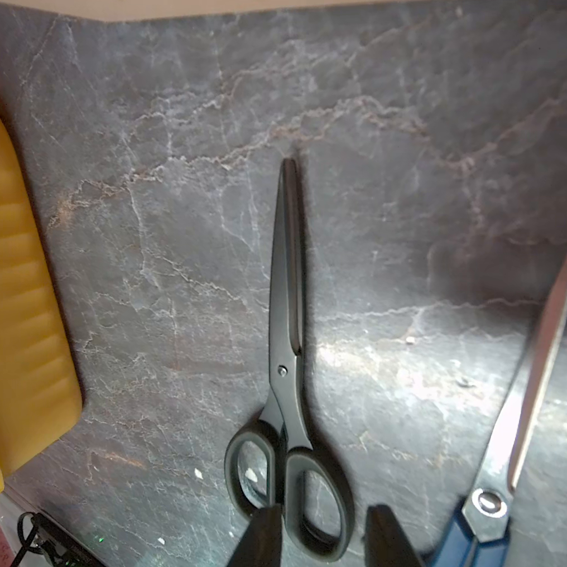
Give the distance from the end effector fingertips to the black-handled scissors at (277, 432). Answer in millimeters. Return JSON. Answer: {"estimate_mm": 80}
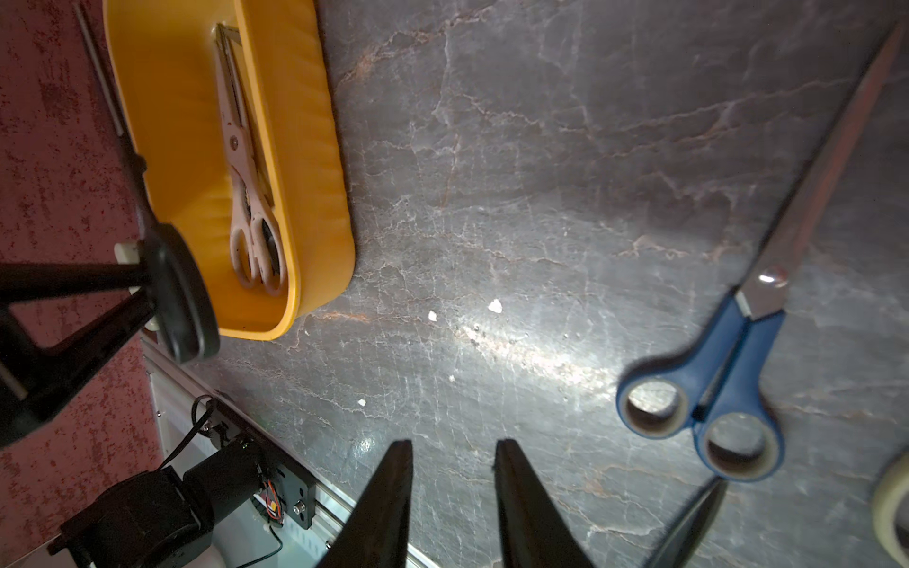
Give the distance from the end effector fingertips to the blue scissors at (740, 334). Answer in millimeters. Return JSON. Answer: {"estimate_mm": 137}
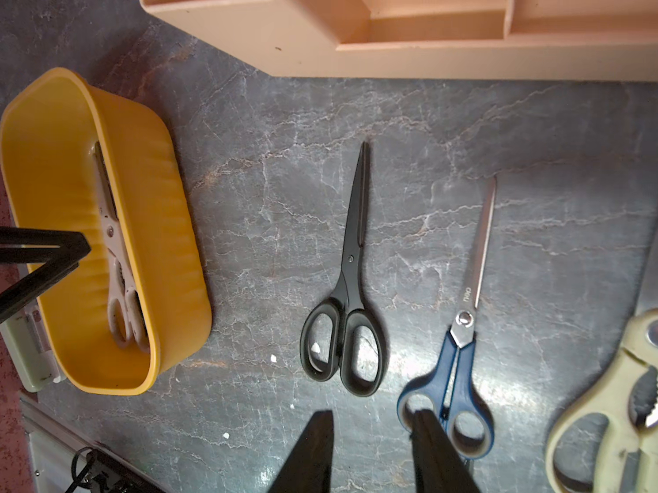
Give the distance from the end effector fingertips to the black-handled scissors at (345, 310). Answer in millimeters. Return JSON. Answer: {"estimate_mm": 134}
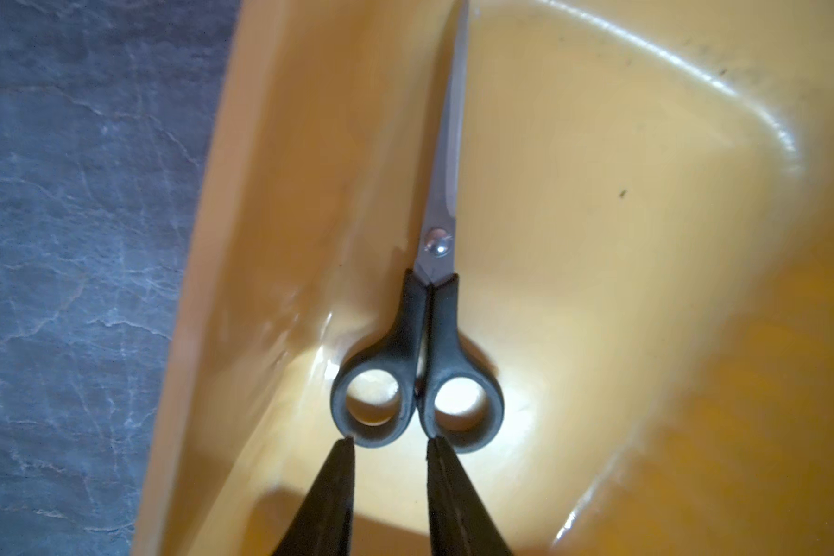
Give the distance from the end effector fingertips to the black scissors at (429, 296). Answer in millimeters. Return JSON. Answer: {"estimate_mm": 48}
